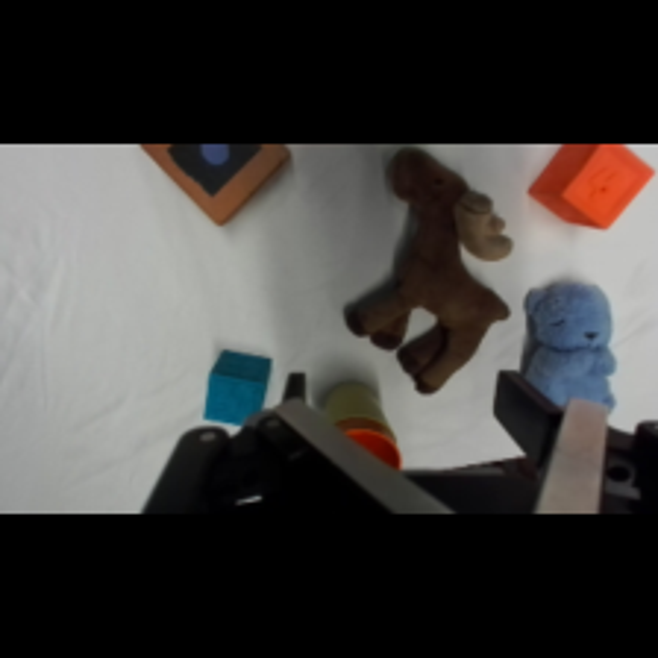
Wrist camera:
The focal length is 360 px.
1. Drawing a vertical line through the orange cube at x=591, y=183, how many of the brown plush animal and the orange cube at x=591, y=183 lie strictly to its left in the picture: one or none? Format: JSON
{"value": "one"}
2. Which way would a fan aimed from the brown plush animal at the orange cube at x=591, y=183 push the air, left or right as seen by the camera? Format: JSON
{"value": "right"}
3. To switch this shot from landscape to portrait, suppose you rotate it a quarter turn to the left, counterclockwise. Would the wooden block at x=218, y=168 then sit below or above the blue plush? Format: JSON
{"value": "below"}
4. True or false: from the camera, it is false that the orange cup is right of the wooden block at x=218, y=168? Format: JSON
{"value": "false"}
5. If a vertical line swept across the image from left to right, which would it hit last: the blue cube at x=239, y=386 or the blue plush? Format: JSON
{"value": "the blue plush"}
